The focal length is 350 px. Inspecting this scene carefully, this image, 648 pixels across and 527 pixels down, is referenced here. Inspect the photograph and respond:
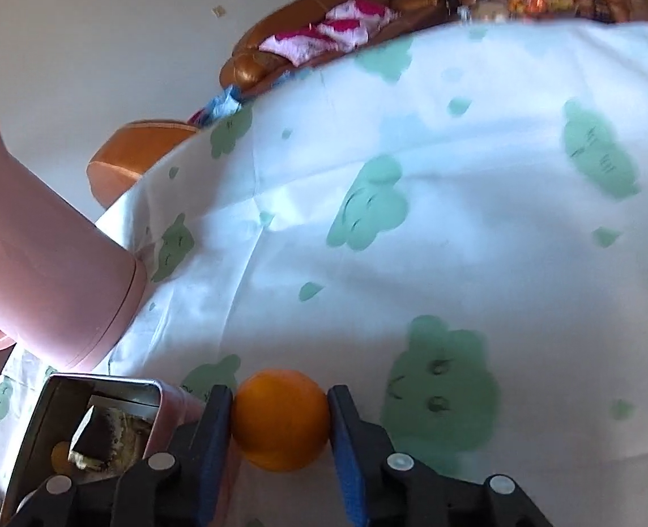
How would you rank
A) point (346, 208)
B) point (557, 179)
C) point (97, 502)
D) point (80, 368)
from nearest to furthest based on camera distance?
point (97, 502), point (557, 179), point (346, 208), point (80, 368)

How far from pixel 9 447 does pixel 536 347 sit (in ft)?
1.563

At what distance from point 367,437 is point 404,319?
6.7cm

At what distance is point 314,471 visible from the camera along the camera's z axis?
11.5cm

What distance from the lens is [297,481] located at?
0.115 m

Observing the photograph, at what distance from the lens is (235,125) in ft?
0.849

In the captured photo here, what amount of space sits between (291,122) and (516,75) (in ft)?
0.514

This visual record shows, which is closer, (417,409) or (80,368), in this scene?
(417,409)

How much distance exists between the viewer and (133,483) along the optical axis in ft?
0.187

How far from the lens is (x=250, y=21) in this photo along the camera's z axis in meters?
2.271

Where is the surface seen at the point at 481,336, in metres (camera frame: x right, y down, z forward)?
(0.061, 0.026, 0.122)

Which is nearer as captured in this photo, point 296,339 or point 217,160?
point 296,339

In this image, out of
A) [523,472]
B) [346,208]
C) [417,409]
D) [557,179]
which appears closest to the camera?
[523,472]

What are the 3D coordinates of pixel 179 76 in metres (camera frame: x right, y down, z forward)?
(-0.966, -1.371, 2.071)

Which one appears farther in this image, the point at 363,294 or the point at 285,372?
the point at 363,294

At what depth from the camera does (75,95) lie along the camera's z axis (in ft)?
5.363

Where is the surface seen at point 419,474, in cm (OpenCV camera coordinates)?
(2.4, 4.8, 6.8)

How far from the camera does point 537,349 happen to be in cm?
10.8

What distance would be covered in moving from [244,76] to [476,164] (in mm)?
2317

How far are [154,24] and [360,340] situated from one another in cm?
270.6

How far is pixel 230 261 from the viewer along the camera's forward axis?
0.766ft

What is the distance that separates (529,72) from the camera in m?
0.161

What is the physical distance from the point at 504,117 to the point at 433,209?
0.079 meters
